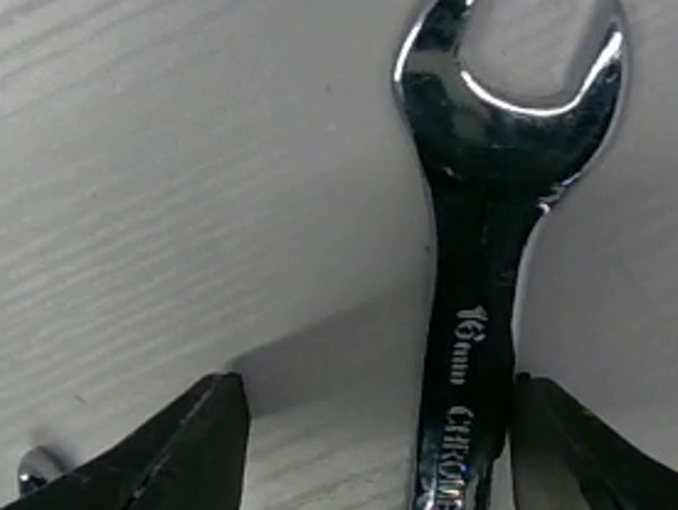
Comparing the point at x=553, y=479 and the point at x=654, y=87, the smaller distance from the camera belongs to the point at x=553, y=479.
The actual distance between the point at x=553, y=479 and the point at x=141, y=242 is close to 7.0 cm.
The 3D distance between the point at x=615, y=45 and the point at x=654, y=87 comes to 0.8 cm.
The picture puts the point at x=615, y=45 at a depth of 13.4 cm.
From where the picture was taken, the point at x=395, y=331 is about 14.7 cm away.
